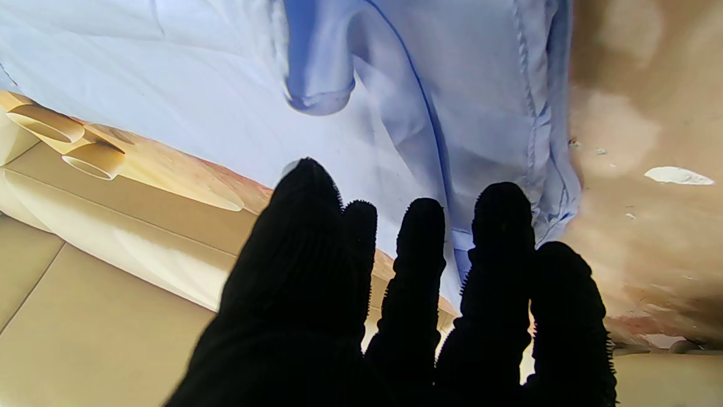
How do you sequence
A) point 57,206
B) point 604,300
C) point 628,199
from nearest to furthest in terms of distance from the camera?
point 628,199 → point 604,300 → point 57,206

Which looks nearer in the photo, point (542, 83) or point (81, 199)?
point (542, 83)

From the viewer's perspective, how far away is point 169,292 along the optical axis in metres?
0.494

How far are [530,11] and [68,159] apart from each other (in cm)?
79.0

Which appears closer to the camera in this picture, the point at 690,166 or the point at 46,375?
the point at 690,166

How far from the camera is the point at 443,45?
11.2 cm

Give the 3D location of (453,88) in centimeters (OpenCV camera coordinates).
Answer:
(3.4, -4.2, 12.4)

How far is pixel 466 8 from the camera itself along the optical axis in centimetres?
10.0

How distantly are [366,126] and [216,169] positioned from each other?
0.946ft

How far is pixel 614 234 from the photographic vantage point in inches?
5.84

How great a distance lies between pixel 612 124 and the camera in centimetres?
10.7

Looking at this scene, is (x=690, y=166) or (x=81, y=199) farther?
(x=81, y=199)

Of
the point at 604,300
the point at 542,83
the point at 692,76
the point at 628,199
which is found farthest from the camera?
the point at 604,300

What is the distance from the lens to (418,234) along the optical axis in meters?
0.133

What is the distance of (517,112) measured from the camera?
11.8 cm

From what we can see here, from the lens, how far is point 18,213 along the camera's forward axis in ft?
1.896

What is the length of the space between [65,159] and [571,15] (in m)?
0.805

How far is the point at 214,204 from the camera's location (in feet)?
1.804

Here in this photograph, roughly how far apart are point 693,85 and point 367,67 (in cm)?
10.1

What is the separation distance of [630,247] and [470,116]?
99mm

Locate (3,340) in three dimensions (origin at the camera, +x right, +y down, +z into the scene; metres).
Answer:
(-0.501, 0.191, 0.465)

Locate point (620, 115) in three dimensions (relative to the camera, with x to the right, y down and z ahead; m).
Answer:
(0.082, -0.028, 0.104)

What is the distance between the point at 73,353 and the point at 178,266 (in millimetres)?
171
